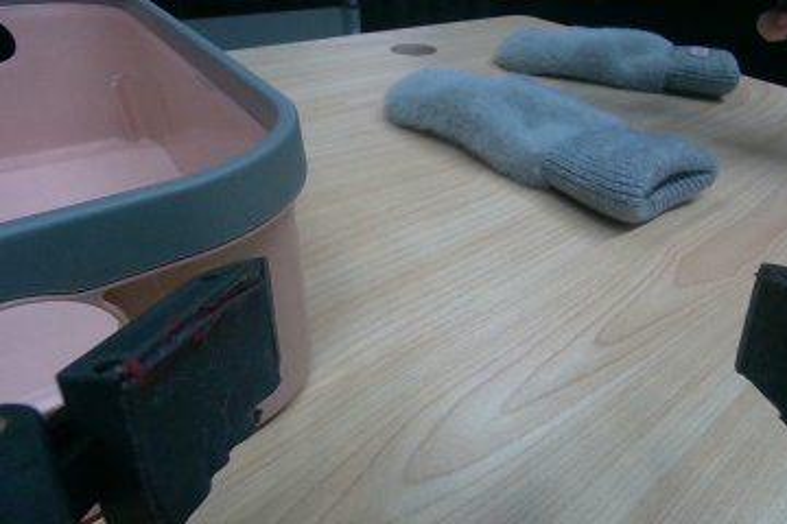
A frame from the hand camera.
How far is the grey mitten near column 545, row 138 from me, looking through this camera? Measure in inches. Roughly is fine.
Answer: 11 in
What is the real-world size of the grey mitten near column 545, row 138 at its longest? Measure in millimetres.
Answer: 207 mm
